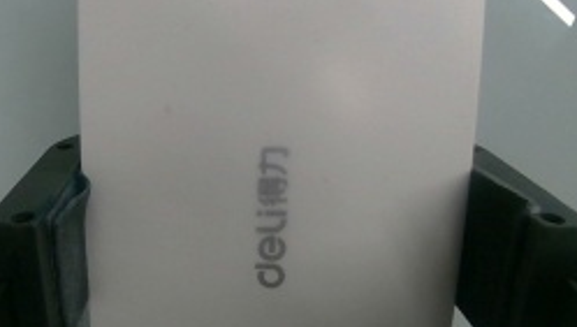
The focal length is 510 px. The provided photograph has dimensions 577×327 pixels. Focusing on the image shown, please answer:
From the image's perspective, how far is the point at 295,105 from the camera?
0.271ft

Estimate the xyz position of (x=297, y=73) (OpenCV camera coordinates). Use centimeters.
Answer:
(0.1, -1.5, 8.2)

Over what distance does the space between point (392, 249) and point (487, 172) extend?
2.0cm

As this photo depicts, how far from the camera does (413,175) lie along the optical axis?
87 mm

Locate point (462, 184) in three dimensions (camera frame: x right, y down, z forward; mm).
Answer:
(29, 3, 89)

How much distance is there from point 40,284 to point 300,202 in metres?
0.042

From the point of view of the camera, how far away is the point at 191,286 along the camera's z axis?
0.282 feet

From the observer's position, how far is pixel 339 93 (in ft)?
0.272

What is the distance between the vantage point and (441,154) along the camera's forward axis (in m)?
0.087

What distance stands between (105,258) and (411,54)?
0.201 ft

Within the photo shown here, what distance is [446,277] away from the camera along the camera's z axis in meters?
0.091

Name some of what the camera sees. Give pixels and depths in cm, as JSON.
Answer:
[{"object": "eraser", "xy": [283, 163], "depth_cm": 8.4}]

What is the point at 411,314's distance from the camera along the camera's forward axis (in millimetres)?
91

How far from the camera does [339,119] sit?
84 millimetres

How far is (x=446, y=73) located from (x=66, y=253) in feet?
0.217
